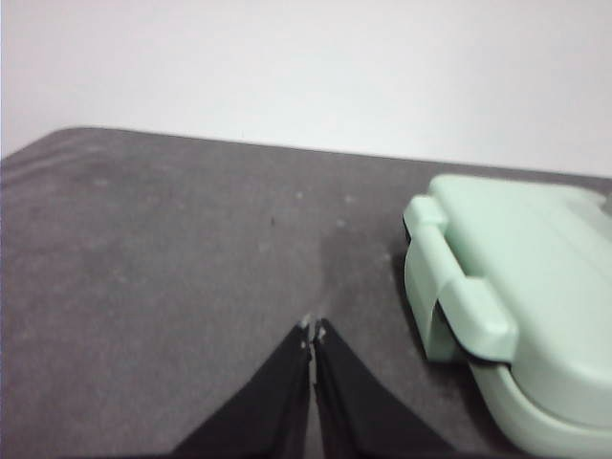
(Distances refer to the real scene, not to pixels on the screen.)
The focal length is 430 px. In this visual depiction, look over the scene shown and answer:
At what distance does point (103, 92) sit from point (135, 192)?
265mm

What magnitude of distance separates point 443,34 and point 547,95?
0.198 metres

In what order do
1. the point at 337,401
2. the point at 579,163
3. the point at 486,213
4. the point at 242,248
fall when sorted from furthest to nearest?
1. the point at 579,163
2. the point at 242,248
3. the point at 486,213
4. the point at 337,401

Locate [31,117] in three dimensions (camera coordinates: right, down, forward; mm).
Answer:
(-442, -177, 684)

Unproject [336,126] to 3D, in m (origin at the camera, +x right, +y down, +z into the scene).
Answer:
(0.037, -0.168, 0.704)

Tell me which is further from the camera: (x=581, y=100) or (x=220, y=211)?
(x=581, y=100)

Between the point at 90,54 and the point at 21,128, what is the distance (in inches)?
6.84

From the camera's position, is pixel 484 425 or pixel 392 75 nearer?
pixel 484 425

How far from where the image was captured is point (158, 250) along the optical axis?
1.313 ft

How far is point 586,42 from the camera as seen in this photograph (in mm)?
647

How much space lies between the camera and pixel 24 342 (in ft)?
0.938

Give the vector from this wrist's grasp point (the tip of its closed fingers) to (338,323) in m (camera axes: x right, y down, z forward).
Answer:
(0.019, 0.043, 0.214)

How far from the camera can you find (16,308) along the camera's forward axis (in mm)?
313

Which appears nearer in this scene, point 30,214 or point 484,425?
point 484,425

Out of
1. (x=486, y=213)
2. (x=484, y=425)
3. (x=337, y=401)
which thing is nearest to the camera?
(x=337, y=401)

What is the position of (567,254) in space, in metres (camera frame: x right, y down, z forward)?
(0.166, 0.016, 0.286)

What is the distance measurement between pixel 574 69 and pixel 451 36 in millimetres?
202

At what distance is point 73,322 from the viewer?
308mm

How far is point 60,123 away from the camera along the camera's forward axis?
2.267 ft

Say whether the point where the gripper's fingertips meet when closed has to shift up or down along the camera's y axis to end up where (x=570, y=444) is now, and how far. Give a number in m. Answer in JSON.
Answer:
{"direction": "down", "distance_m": 0.073}

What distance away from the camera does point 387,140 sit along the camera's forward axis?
0.717 meters

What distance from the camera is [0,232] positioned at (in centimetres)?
39.7

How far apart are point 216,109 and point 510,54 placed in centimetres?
45.4

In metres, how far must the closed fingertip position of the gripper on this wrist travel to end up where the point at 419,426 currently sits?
0.054

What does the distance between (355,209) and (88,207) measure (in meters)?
0.294

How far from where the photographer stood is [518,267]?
0.873 ft

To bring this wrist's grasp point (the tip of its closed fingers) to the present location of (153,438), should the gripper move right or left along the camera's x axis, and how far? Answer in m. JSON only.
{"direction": "left", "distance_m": 0.088}
